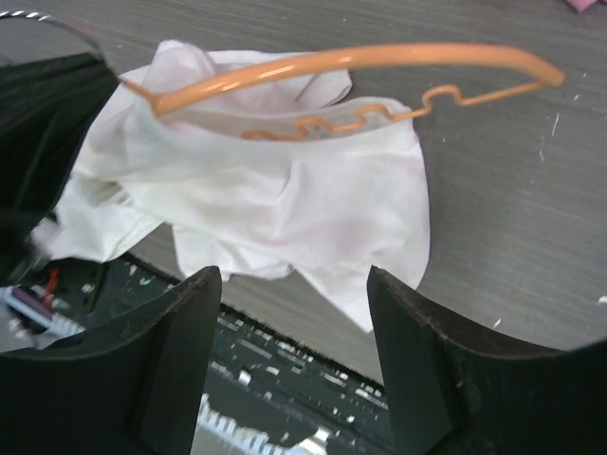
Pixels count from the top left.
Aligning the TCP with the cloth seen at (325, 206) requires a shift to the right.
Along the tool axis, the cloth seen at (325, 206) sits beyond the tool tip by 0.152 meters.
